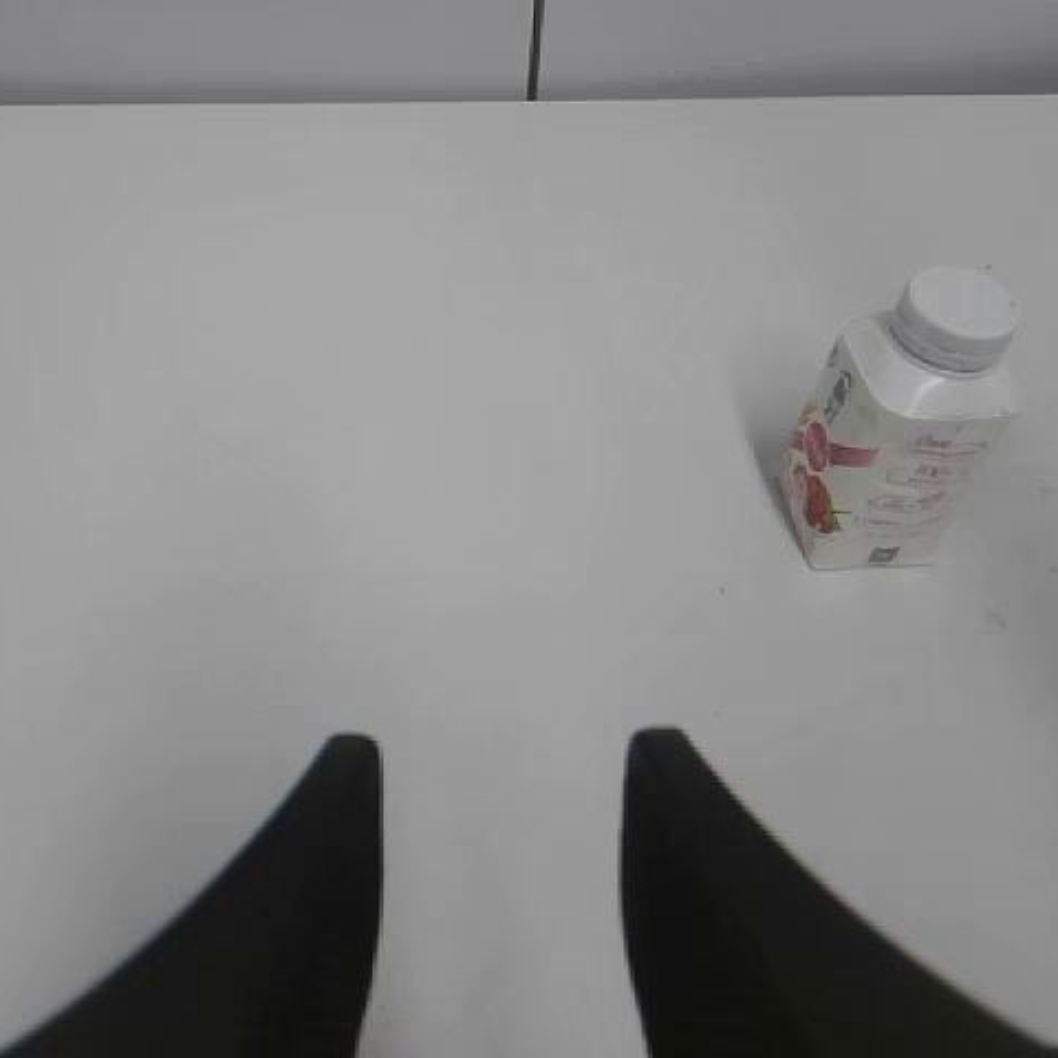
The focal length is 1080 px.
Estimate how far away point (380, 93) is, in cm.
68.9
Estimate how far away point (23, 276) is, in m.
0.547
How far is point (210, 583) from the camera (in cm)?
42.2
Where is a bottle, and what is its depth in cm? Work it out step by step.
Position in the image: (893, 463)
Opposite edges: (819, 569), (984, 272)
Apparent size = √((984 - 819)² + (569 - 272)²) = 340 px
Physical size ≈ 12.7 cm
Depth = focal length · physical size / apparent size = 1080 · 12.7 / 340 = 40.3 cm
